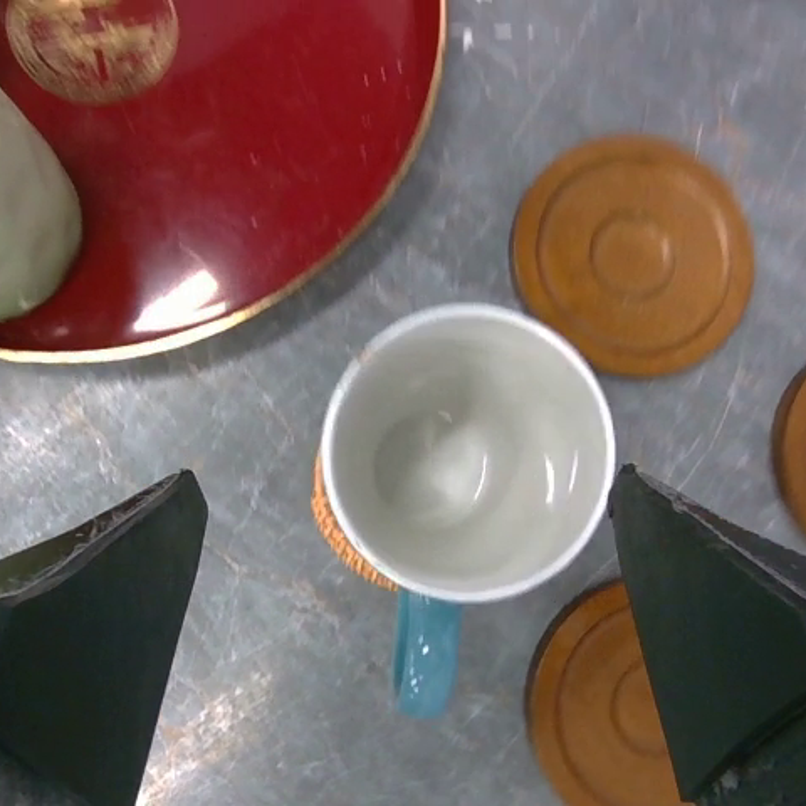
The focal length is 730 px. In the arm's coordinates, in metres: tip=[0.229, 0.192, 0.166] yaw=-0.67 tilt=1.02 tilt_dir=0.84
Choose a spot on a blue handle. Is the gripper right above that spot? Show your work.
Blue handle: pixel (427, 655)
Going straight down, the gripper lands at: (375, 492)
Offset right in the image ≈ 0.011 m
Offset up in the image ≈ -0.046 m
Image right, in the arm's axes = (cos(yaw), sin(yaw)) = (cos(-0.67), sin(-0.67)) = (0.784, -0.621)
Image up, in the arm's axes = (-sin(yaw), cos(yaw)) = (0.621, 0.784)
Move = offset right × image right + offset up × image up = 0.011 × (0.784, -0.621) + (-0.046) × (0.621, 0.784) = (-0.020, -0.043) m
Target = tip + move = (0.229, 0.192) + (-0.020, -0.043) = (0.209, 0.149) m
Distance to move = √((-0.020)² + (-0.043)²) = 0.047 m
Lined up (within 0.02 m)? 0.047 ≥ 0.02, so no
